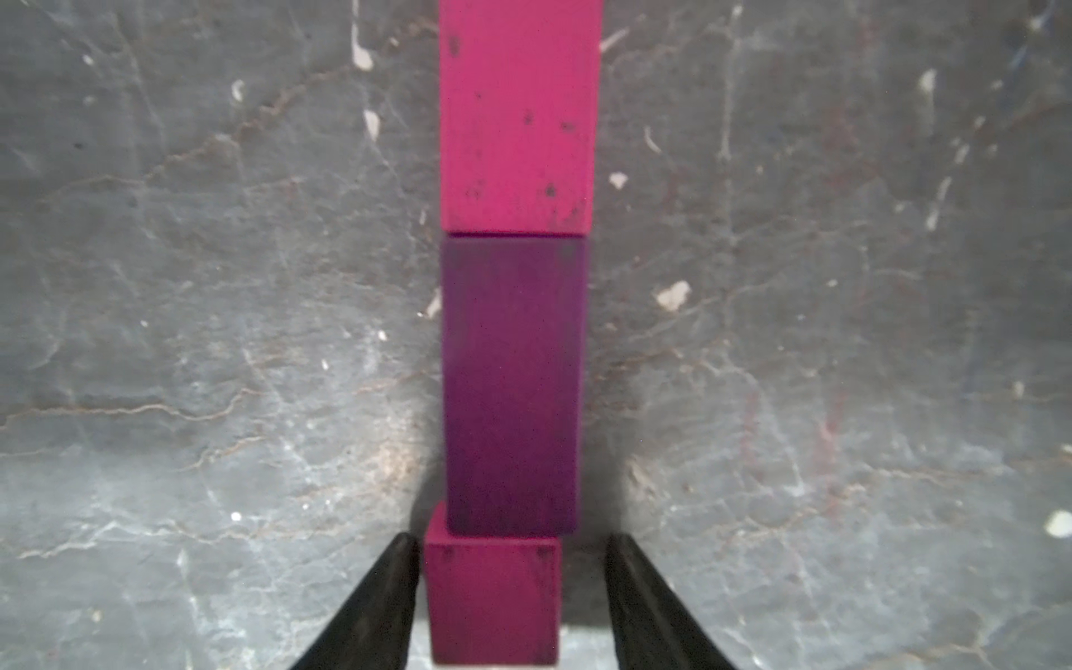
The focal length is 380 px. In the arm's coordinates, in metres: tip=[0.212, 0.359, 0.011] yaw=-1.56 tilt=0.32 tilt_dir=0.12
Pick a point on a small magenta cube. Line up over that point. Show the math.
Small magenta cube: at (492, 604)
Spot straight below the gripper: (519, 549)
Error right in the picture ≈ -0.005 m
Error up in the picture ≈ -0.003 m
Picture right, in the arm's axes = (cos(yaw), sin(yaw)) = (cos(-1.56), sin(-1.56)) = (0.011, -1.000)
Picture up, in the arm's axes = (-sin(yaw), cos(yaw)) = (1.000, 0.011)
Move = error right * picture right + error up * picture up = -0.005 * (0.011, -1.000) + (-0.003) * (1.000, 0.011) = (-0.003, 0.005) m
New position = tip + move = (0.212, 0.359) + (-0.003, 0.005) = (0.209, 0.364) m
Distance to move = sqrt((-0.003)^2 + 0.005^2) = 0.006 m
Lined up before the move (within 0.02 m)? 0.006 < 0.02, so yes
